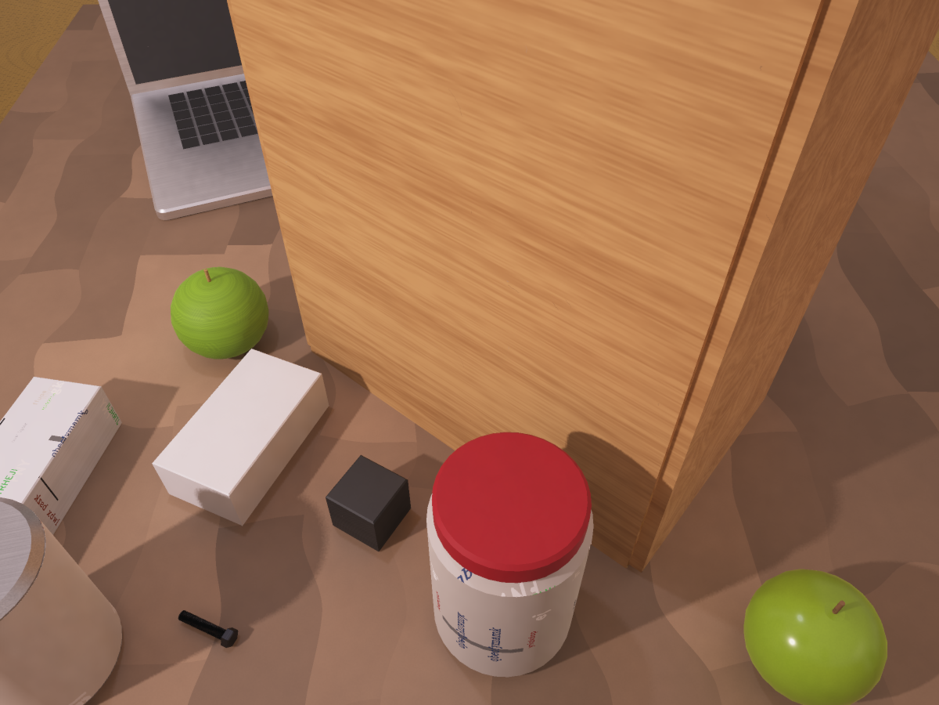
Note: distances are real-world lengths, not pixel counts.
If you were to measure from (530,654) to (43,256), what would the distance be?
0.527 meters

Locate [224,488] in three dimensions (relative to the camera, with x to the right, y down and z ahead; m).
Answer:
(-0.144, 0.080, 0.436)

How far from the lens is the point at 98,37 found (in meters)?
0.910

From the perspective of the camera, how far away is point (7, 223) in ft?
2.176

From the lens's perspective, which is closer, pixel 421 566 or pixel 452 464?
pixel 452 464

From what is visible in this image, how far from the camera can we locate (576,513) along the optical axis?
1.067 ft

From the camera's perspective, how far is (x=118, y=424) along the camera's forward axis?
1.670 ft

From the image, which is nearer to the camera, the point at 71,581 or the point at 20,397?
the point at 71,581

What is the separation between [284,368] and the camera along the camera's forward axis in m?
0.499

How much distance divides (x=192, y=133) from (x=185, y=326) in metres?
0.313

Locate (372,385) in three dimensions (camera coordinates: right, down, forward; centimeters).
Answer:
(-6.8, 2.3, 52.2)

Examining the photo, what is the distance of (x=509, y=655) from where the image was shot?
0.370 m

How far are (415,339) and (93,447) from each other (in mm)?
228

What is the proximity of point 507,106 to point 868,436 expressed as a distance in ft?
1.214

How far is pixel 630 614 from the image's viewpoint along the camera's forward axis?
1.386 ft

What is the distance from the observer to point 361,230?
16.26 inches

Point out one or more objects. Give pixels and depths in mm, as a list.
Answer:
- jar [507, 551]: 313 mm
- box [243, 435]: 462 mm

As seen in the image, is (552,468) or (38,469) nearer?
(552,468)
